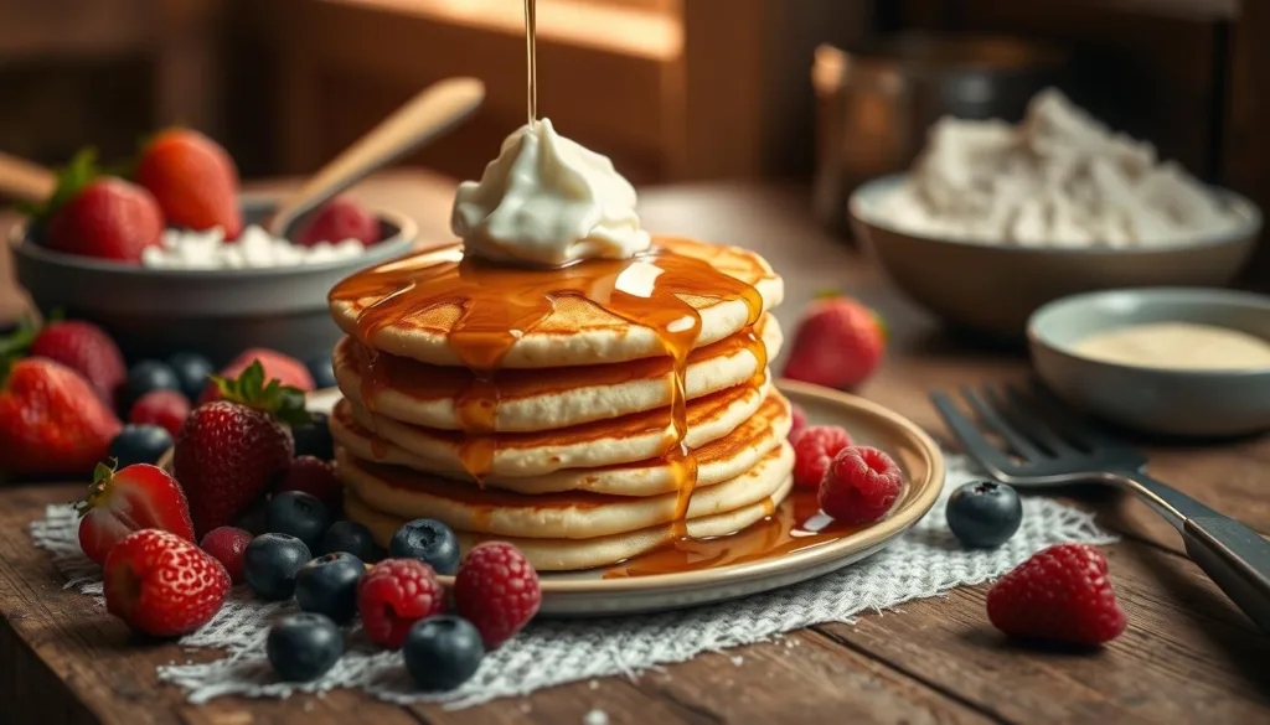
The nearer to the camera, of the bowl of flour at (1043, 218) and the pancake at (563, 314), is the pancake.
The estimated length of the pancake at (563, 314) is 0.117 m.
Of the two, the white lace doily at (602, 638) and the gray ceramic bowl at (202, 296), the one nearest the camera is the white lace doily.
The camera is separated from the white ceramic plate at (768, 564) by 0.571 m.
Taking its longest dimension, the gray ceramic bowl at (202, 296) measures about 0.125 m.
